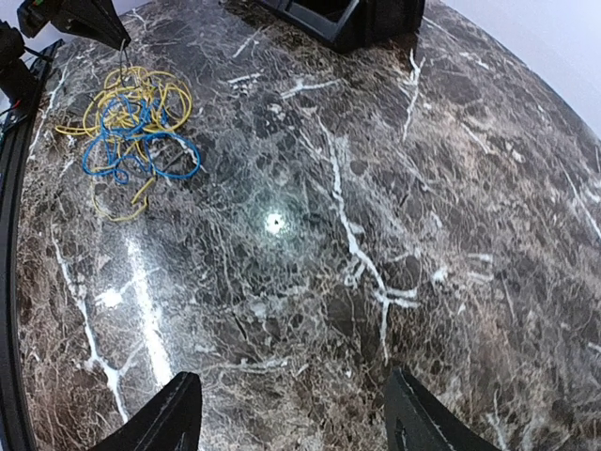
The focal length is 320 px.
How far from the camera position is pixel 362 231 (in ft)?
0.808

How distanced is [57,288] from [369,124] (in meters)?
0.339

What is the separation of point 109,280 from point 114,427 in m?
0.124

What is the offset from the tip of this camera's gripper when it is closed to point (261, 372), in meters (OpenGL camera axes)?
(-0.021, -0.048, -0.111)

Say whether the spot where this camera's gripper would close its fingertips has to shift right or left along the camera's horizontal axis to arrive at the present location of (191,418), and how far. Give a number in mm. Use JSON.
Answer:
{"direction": "left", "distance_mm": 32}

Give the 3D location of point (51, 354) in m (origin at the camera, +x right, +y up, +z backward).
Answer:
(-0.214, -0.114, -0.216)

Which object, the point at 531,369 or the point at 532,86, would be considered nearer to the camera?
the point at 531,369

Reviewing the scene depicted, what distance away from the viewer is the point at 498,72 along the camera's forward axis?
1.077 ft

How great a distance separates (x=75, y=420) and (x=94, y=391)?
1.38 inches

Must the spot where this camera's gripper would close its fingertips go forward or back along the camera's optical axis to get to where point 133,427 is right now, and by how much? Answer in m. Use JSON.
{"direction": "back", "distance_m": 0.034}

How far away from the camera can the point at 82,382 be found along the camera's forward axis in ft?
0.671

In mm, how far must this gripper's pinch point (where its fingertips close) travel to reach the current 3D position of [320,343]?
122

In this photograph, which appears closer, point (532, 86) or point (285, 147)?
point (285, 147)

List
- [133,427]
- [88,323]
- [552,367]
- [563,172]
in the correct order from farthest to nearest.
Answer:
[563,172], [88,323], [552,367], [133,427]

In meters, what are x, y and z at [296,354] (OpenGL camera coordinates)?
(0.003, -0.088, -0.209)

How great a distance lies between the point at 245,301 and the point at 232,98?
0.222m

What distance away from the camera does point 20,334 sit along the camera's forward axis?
225mm

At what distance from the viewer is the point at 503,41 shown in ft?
1.262

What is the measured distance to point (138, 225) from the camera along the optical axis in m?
0.267

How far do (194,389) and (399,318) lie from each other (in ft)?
0.535

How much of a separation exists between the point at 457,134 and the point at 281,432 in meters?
0.303

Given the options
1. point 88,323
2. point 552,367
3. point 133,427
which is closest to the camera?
point 133,427

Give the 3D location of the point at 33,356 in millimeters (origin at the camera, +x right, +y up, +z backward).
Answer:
(-240, -121, -215)

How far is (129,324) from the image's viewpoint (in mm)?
226

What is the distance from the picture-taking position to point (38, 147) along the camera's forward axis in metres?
0.343

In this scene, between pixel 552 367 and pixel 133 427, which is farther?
pixel 552 367

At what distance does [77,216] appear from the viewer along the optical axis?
0.279 meters
